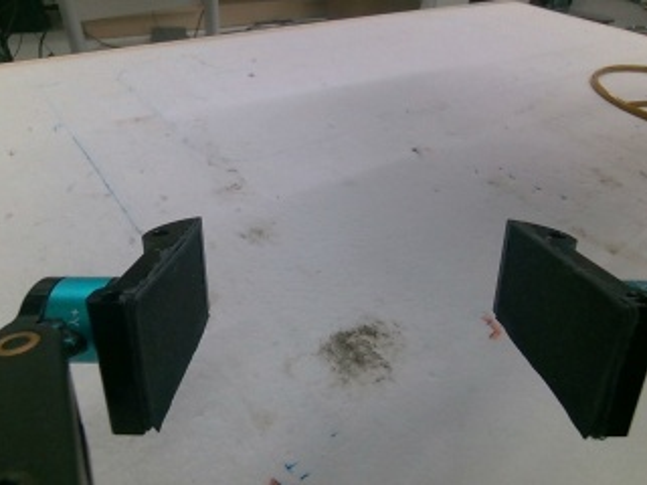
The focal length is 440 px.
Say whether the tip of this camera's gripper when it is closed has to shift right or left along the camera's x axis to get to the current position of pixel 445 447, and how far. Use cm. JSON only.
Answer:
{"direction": "right", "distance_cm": 2.9}

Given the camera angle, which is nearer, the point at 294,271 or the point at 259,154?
the point at 294,271

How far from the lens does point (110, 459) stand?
12.0 centimetres

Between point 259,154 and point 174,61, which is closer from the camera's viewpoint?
point 259,154

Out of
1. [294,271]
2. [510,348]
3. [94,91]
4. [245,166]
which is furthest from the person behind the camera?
[94,91]

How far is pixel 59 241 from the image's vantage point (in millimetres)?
187

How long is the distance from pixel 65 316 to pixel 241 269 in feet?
0.365

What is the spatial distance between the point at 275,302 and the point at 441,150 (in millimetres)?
175

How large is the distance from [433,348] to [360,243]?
0.063 meters

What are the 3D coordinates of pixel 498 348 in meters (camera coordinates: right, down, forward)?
(0.066, 0.040, 0.166)

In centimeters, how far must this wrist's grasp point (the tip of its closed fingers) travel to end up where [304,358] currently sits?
5.5

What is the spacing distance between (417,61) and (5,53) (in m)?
1.499

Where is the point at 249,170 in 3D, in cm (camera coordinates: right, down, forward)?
(-4.2, -4.1, 24.8)

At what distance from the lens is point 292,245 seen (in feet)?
0.659

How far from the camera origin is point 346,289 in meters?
0.182

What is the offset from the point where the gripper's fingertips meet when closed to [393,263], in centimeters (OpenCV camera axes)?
(2.4, 0.3, 8.5)

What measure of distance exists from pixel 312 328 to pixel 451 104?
0.264m

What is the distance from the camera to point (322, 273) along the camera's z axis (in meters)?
0.189

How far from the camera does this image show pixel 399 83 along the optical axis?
0.382 meters

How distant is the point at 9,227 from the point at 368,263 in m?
0.162

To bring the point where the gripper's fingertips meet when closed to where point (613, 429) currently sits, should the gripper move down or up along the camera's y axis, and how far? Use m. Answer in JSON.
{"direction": "down", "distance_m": 0.025}

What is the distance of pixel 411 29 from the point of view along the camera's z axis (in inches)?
21.07

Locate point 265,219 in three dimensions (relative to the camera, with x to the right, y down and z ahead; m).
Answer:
(-0.028, -0.011, 0.214)

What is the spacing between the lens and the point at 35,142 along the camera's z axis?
0.249 m

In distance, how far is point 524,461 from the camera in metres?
0.132

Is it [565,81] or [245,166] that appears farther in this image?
[565,81]

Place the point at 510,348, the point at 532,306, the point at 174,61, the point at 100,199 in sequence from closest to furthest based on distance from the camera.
1. the point at 532,306
2. the point at 510,348
3. the point at 100,199
4. the point at 174,61
